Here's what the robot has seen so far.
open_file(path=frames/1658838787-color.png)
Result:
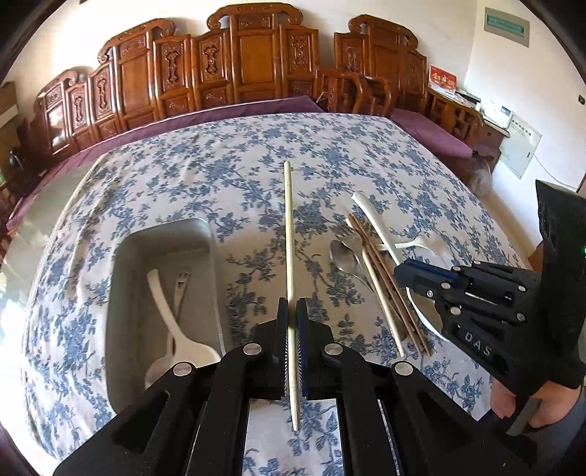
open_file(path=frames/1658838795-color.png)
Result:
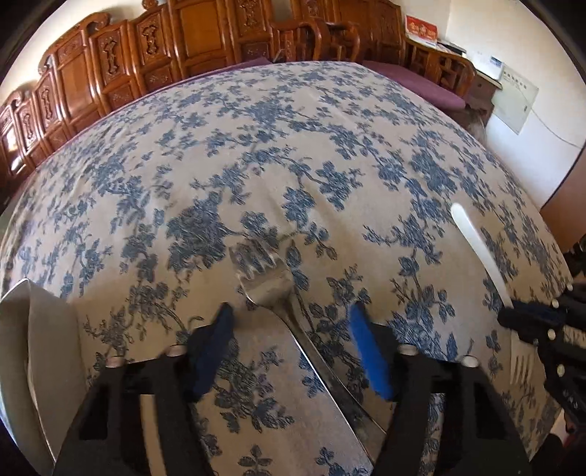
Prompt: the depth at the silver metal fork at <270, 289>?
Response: 11.6 cm

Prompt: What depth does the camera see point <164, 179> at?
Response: 18.8 cm

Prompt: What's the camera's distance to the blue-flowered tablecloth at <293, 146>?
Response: 20.7 cm

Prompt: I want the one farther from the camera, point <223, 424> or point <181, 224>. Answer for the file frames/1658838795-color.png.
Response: point <181, 224>

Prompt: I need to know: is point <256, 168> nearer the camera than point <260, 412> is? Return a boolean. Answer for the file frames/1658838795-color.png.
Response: false

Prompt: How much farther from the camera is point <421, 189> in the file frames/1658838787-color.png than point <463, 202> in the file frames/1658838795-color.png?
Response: 21.3 cm

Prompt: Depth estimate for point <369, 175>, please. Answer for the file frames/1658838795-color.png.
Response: 18.5 cm

